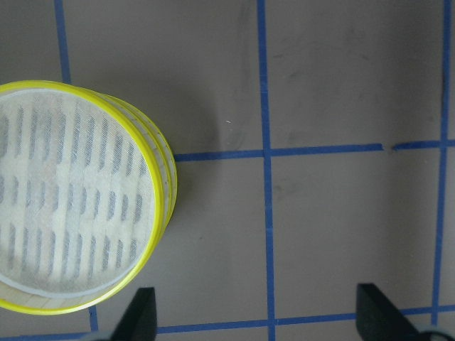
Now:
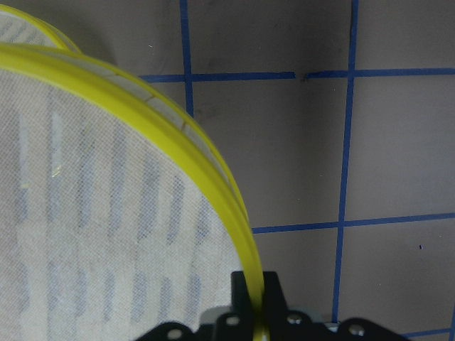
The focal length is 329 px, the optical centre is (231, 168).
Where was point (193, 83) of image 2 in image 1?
[272, 158]
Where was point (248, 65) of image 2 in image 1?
[331, 137]
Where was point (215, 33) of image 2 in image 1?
[296, 106]
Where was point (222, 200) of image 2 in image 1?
moved
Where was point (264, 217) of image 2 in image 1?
[347, 302]
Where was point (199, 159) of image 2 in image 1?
moved
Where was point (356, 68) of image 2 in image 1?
[449, 138]
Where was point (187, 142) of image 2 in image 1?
moved
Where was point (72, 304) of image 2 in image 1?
out of view
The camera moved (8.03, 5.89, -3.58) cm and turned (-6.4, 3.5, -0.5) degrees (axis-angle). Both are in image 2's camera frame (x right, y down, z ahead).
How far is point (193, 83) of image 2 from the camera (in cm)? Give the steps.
In image 1: (272, 158)
Lens distortion: small
Corrected for the turn = (272, 158) rotated by (6.4, -3.5, 0.5) degrees = (252, 121)
Disparity in x = 252 - 193 = 59 px
Pixels from centre = 252 - 231 = 21 px
Depth = (focal length · move right - pixels from centre · move ahead) / disparity = (329 · 8.03 - 21 · (-3.58)) / 59 = (2641.87 - (-75.18)) / 59 = 2717.05 / 59 = 46.1 cm
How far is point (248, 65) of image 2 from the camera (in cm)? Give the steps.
In image 1: (331, 137)
Lens distortion: small
Corrected for the turn = (331, 137) rotated by (6.4, -3.5, 0.5) degrees = (311, 101)
Disparity in x = 311 - 248 = 63 px
Pixels from centre = 311 - 231 = 80 px
Depth = (focal length · move right - pixels from centre · move ahead) / disparity = (329 · 8.03 - 80 · (-3.58)) / 63 = (2641.87 - (-286.4)) / 63 = 2928.27 / 63 = 46.5 cm
